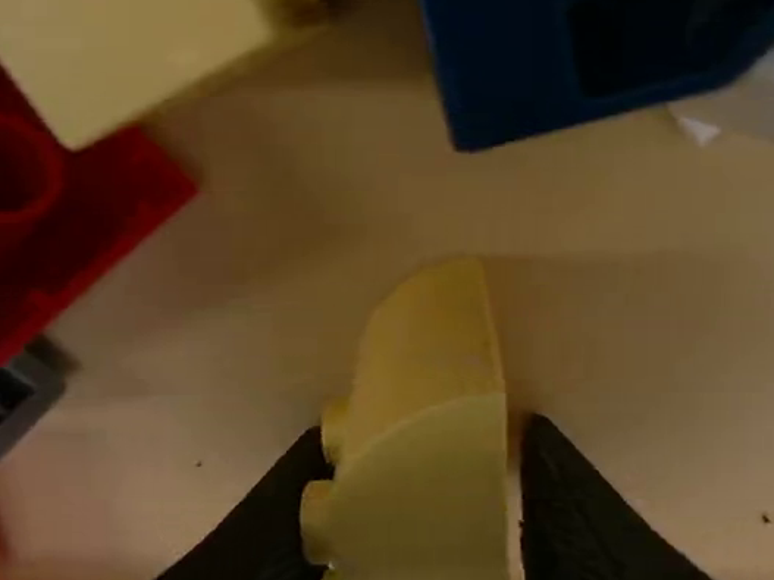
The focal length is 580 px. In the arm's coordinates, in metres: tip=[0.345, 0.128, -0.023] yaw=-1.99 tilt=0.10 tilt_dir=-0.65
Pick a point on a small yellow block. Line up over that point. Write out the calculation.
Small yellow block: pixel (426, 488)
Going straight down, the gripper lands at: (426, 451)
Error right in the picture ≈ -0.001 m
Error up in the picture ≈ 0.017 m (measured parallel to the ground, though from here the point appears below the landing spot)
Picture right, in the arm's axes = (cos(yaw), sin(yaw)) = (cos(-1.99), sin(-1.99)) = (-0.407, -0.913)
Picture up, in the arm's axes = (-sin(yaw), cos(yaw)) = (0.913, -0.407)
Move = error right × picture right + error up × picture up = -0.001 × (-0.407, -0.913) + 0.017 × (0.913, -0.407) = (0.016, -0.006) m
Target = tip + move = (0.345, 0.128) + (0.016, -0.006) = (0.361, 0.122) m
Length of the move = √(0.016² + (-0.006)²) = 0.017 m
Already lined up (within 0.02 m)? 0.017 < 0.02, so yes
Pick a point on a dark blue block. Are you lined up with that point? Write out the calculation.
Dark blue block: pixel (507, 33)
Going straight down, the gripper lands at: (426, 451)
Error right in the picture ≈ 0.005 m
Error up in the picture ≈ 0.066 m
Picture right, in the arm's axes = (cos(yaw), sin(yaw)) = (cos(-1.99), sin(-1.99)) = (-0.407, -0.913)
Picture up, in the arm's axes = (-sin(yaw), cos(yaw)) = (0.913, -0.407)
Move = error right × picture right + error up × picture up = 0.005 × (-0.407, -0.913) + 0.066 × (0.913, -0.407) = (0.058, -0.031) m
Target = tip + move = (0.345, 0.128) + (0.058, -0.031) = (0.403, 0.097) m
Length of the move = √(0.058² + (-0.031)²) = 0.066 m
Lined up (within 0.02 m)? 0.066 ≥ 0.02, so no
